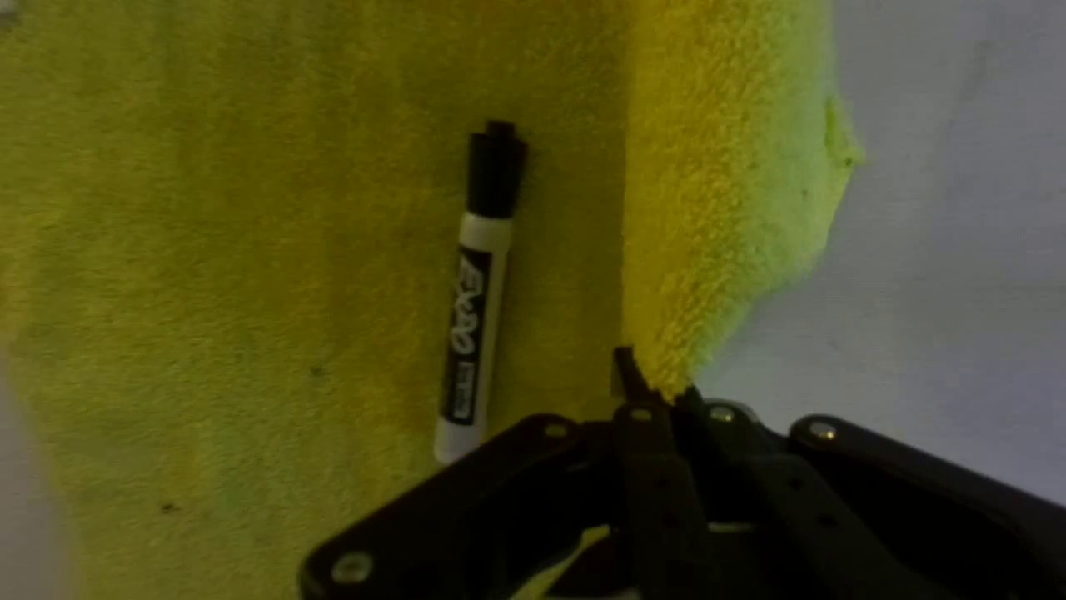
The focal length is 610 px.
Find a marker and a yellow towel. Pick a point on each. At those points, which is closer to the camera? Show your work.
Marker: at (497, 148), depth ≈ 18.6 cm
Yellow towel: at (235, 132), depth ≈ 20.9 cm
Depths: 18.6 < 20.9
Closer to the camera: marker
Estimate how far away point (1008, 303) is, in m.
0.19
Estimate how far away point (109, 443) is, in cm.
27.3
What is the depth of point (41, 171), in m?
0.23
